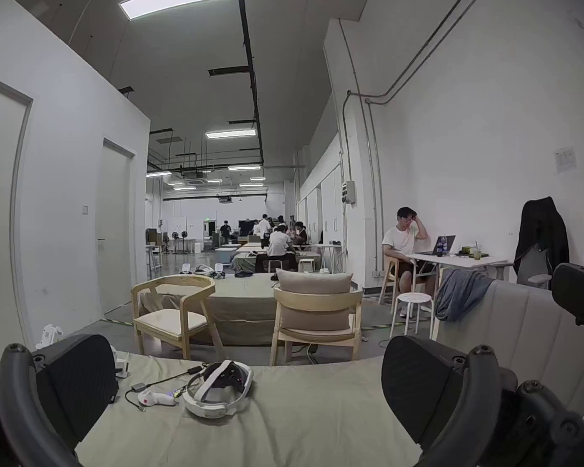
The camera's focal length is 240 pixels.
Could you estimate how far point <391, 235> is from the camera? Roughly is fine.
3.1 m

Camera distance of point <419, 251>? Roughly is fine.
3.2 m

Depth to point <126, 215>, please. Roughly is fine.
2.9 m

